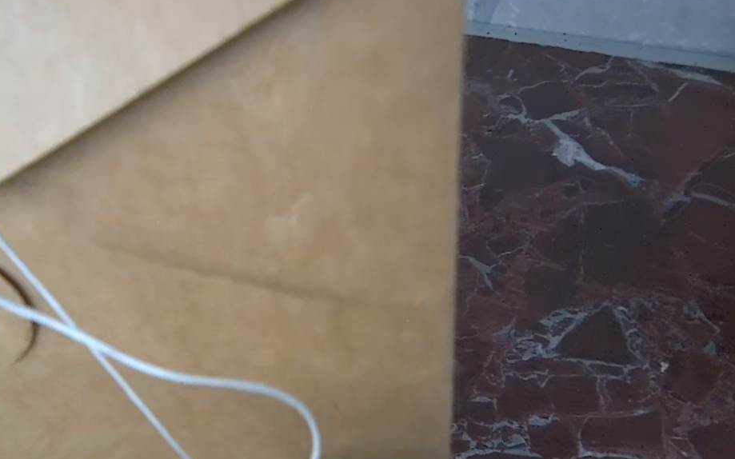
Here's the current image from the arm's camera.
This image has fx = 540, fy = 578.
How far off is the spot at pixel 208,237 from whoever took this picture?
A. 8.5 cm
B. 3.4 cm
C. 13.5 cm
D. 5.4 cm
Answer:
A
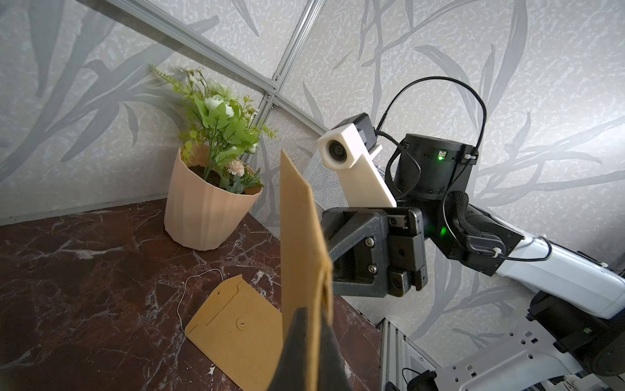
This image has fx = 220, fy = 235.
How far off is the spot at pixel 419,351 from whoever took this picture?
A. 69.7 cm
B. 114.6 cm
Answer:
A
